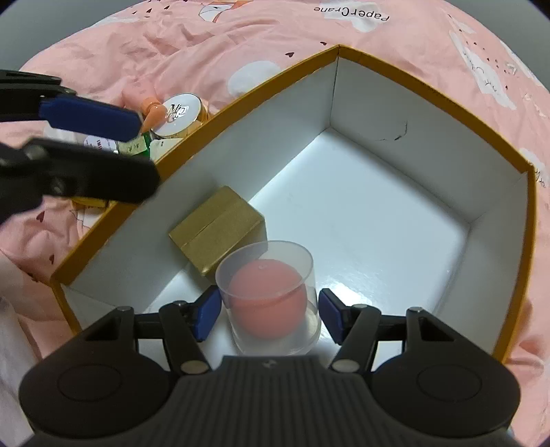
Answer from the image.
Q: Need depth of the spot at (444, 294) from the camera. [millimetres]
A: 200
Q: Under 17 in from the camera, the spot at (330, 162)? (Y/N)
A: Y
